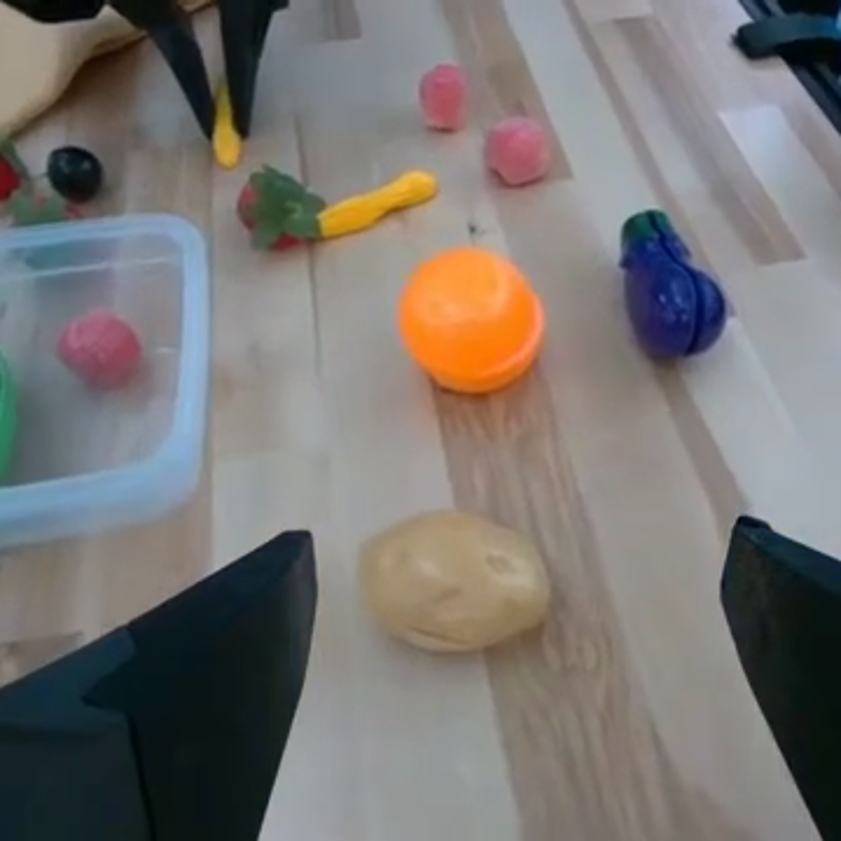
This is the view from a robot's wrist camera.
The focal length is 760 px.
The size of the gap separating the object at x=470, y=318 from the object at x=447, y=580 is 6 centimetres.
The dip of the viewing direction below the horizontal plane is 56 degrees.
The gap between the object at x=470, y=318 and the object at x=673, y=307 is 4 centimetres.
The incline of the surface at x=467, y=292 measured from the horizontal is 6 degrees.
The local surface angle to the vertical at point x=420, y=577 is 76 degrees.
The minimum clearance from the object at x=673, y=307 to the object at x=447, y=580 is 10 centimetres.
